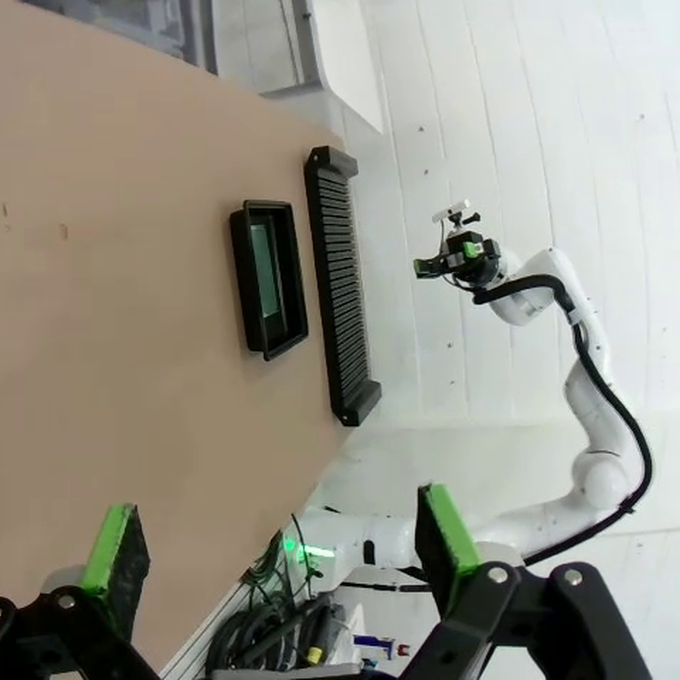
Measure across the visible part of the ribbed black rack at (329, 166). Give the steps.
Real size ≈ 46.6 cm
Edge pixels: (328, 148), (357, 425)
Size in pixels = √((357 - 328)² + (425 - 148)²) = 279 px
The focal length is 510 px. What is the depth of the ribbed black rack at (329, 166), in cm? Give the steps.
Distance from the camera = focal length · real size / size in pixels = 510 · 46.6 / 279 = 85.2 cm
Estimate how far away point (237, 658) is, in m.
0.760
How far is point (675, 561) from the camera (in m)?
1.745
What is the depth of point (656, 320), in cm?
162.4
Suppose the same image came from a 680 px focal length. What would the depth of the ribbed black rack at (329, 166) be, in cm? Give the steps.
Distance from the camera = focal length · real size / size in pixels = 680 · 46.6 / 279 = 113.6 cm
